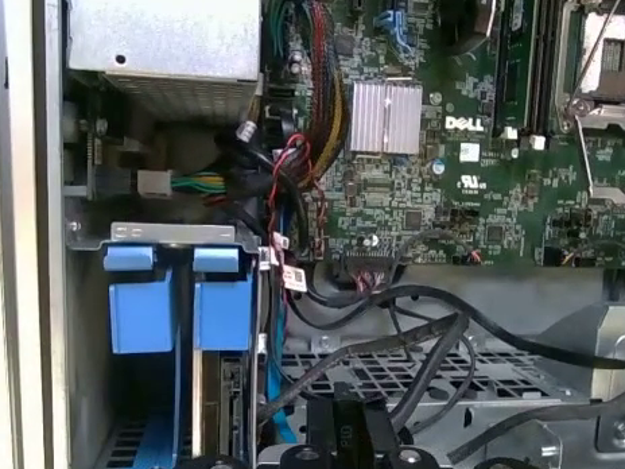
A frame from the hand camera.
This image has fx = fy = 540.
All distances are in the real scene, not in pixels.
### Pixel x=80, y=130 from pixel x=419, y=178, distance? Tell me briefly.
217 millimetres or so.

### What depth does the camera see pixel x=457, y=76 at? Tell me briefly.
Depth: 348 millimetres.

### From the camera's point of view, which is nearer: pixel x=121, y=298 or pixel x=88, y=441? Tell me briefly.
Looks like pixel x=121, y=298.

